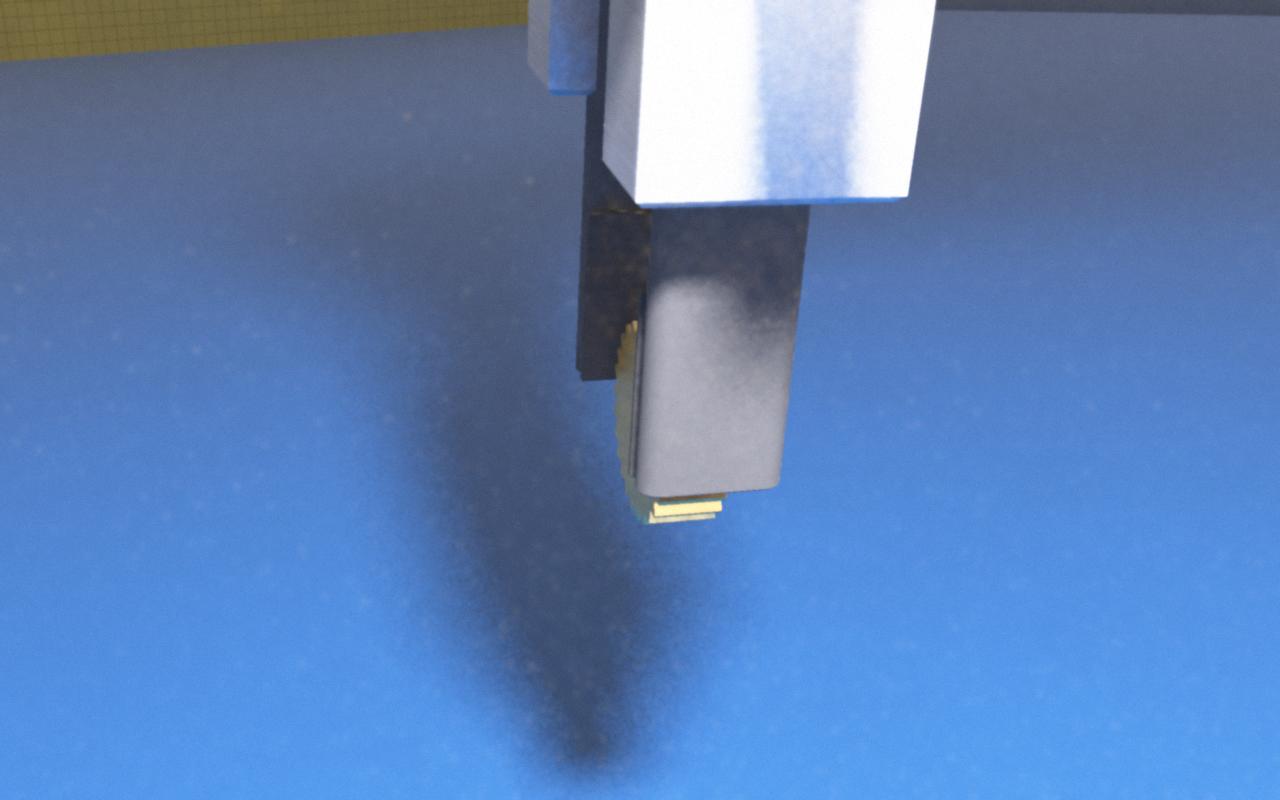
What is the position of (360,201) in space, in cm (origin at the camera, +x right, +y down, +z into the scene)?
(-21.1, -15.0, 107.5)

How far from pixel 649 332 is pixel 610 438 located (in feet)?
1.214

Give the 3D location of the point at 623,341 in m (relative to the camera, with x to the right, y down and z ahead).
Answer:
(-0.002, -0.009, 0.209)

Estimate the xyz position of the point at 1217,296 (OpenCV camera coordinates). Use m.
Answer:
(0.297, -0.053, 0.732)

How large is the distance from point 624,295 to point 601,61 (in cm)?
3.4

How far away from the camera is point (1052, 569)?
423 mm

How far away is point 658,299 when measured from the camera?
0.566 feet

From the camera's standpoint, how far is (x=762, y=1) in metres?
0.147

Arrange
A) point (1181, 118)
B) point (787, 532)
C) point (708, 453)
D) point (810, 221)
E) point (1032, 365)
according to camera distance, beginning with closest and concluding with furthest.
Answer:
point (708, 453)
point (787, 532)
point (1032, 365)
point (810, 221)
point (1181, 118)

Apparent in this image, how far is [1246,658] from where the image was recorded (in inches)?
14.49

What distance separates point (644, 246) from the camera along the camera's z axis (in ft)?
0.682

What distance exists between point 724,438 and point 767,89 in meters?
0.049

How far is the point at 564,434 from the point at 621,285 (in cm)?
34.3

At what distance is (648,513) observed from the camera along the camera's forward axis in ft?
0.658

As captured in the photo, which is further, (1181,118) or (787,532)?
(1181,118)

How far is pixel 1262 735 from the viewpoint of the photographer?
0.333 meters

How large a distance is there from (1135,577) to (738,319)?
0.282 meters

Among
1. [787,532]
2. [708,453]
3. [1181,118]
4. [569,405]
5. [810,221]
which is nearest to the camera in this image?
[708,453]

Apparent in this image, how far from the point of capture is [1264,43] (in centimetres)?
233.6

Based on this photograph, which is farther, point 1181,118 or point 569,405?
point 1181,118

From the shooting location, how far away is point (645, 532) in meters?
0.457
